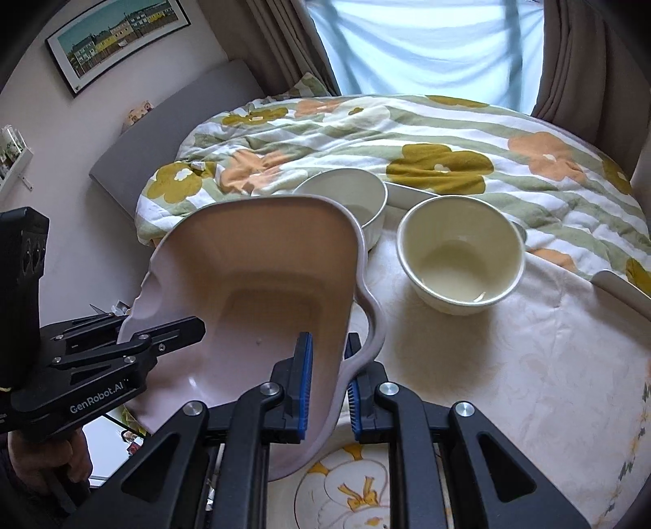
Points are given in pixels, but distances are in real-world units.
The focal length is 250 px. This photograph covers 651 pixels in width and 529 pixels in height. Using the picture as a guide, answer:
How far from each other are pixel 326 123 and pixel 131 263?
1065 mm

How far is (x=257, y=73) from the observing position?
106.4 centimetres

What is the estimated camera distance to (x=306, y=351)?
99 millimetres

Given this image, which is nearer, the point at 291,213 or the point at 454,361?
the point at 291,213

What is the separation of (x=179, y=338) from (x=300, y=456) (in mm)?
107

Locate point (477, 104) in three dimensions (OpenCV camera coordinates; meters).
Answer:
(0.553, -0.636, 0.623)

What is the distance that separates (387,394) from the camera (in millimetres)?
73

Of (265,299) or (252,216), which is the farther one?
(265,299)

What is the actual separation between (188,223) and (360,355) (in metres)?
0.15

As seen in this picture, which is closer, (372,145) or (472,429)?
(472,429)

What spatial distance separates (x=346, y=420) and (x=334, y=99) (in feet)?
3.95

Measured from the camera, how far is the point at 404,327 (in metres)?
0.21

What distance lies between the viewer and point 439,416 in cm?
6.6

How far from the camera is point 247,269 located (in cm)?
18.2

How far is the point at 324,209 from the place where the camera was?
131mm

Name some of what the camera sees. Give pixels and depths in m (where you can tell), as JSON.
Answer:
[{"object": "dish", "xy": [252, 285], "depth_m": 0.184}, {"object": "flowered green-striped quilt", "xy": [407, 138], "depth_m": 0.633}, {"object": "cream floral cloth", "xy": [529, 366], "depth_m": 0.150}, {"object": "cream bowl", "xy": [460, 252], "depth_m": 0.216}, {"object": "white ribbed bowl", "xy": [346, 200]}]

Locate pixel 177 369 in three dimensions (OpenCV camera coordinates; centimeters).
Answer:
(-10.9, 6.7, 15.1)

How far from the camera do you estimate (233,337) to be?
17.1 centimetres
